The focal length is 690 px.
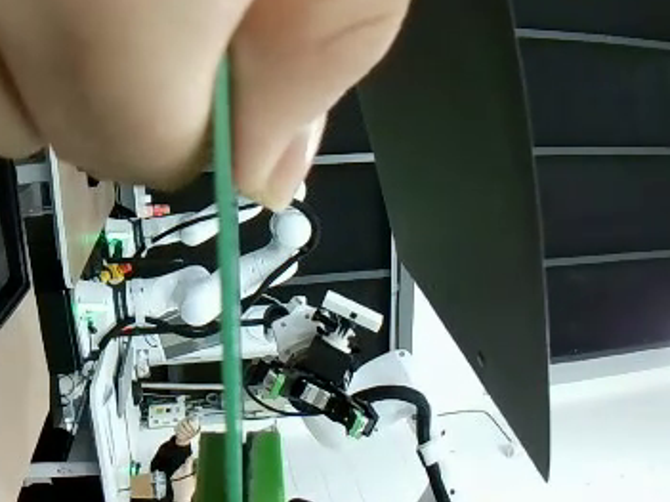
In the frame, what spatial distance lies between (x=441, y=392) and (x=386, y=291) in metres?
0.921

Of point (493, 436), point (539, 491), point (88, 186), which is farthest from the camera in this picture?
point (493, 436)

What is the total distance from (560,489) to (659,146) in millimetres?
3047

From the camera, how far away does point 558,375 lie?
568.9cm

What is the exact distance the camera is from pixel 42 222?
2.110m

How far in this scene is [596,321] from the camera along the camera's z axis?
229.37 inches

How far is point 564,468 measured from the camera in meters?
4.466

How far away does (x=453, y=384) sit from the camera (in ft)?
17.466

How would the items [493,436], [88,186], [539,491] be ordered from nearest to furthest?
[88,186] < [539,491] < [493,436]

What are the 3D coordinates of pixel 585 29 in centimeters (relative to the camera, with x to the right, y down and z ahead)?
(196.6, -170.7, 496.1)

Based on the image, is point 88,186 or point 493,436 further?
point 493,436

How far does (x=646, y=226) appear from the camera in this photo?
223.71 inches

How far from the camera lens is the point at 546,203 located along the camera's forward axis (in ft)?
17.596

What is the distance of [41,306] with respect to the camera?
169.1 cm

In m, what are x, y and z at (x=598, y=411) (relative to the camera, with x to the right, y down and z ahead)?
(2.129, 1.243, 5.167)

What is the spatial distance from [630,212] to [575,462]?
7.419 feet

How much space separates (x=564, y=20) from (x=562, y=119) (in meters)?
0.776

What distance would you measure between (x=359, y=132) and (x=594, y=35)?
2063 mm

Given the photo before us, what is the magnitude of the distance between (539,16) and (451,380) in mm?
2859

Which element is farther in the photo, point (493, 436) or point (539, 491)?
point (493, 436)

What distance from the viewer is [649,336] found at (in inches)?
237.94

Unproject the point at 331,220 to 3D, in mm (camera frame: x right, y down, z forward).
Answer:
(-24, -220, 4982)
